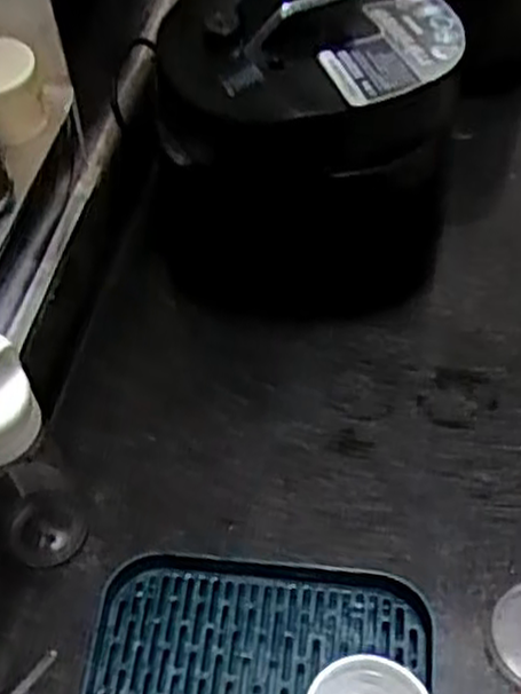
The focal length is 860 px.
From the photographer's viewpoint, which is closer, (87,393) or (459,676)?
(459,676)

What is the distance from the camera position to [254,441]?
76.0cm

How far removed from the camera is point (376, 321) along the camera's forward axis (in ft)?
2.786

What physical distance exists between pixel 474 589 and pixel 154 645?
0.252 metres

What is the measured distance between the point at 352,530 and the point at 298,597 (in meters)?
0.078

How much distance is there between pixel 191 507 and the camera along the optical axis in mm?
717

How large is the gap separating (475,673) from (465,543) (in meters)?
0.104

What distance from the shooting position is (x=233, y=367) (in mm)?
809

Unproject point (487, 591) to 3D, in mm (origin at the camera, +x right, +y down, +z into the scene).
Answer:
(176, 190, 664)

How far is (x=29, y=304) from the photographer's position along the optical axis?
0.724 m

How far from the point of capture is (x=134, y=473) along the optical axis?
73.2 centimetres

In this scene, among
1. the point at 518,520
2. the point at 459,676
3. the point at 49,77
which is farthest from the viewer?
the point at 49,77

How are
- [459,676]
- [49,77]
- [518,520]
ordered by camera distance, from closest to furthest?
[459,676] → [518,520] → [49,77]

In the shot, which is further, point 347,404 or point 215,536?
point 347,404

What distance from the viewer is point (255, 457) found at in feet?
2.454

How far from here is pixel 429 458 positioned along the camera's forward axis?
0.742 metres

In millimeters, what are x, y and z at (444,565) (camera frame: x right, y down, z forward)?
(146, 173, 679)

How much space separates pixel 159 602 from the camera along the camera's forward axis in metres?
0.646

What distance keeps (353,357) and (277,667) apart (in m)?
0.301

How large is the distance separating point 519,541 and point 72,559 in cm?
36.2

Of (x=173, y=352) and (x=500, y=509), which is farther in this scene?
(x=173, y=352)

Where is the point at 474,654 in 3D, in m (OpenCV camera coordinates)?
(0.160, 0.229, 0.634)

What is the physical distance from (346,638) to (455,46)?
1.563ft
